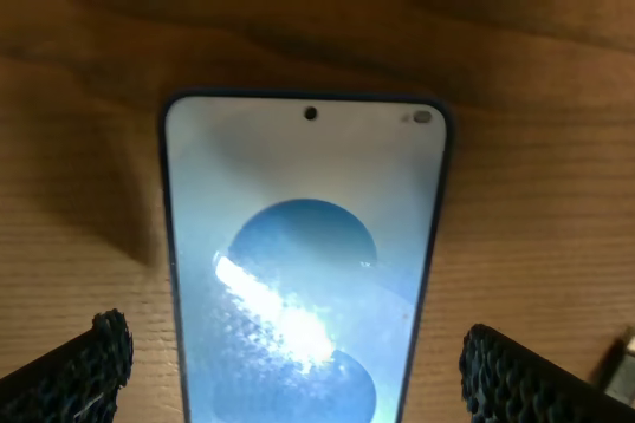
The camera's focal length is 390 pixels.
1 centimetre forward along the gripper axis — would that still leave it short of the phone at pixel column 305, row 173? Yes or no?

yes

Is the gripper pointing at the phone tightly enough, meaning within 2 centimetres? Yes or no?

no

